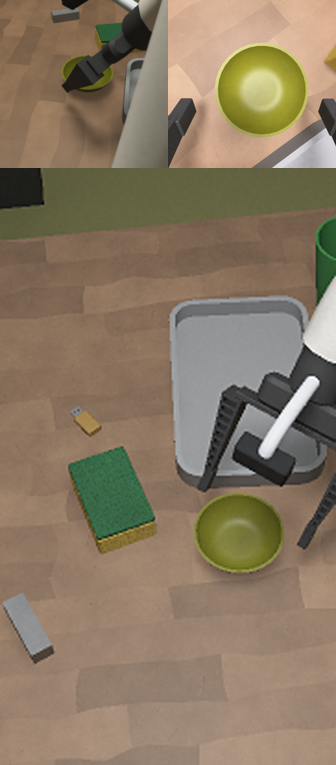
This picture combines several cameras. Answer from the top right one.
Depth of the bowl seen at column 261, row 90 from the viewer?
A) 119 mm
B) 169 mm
B
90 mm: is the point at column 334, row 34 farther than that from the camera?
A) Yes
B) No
A
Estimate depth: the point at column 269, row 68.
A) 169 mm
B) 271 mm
A
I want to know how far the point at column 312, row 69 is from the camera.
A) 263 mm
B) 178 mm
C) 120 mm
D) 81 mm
B
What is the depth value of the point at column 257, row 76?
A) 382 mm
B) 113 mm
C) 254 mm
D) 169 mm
D
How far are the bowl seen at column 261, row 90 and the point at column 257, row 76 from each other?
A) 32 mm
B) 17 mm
B
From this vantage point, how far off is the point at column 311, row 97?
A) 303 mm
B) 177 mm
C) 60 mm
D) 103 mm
B
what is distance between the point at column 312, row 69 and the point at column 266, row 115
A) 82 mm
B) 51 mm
A
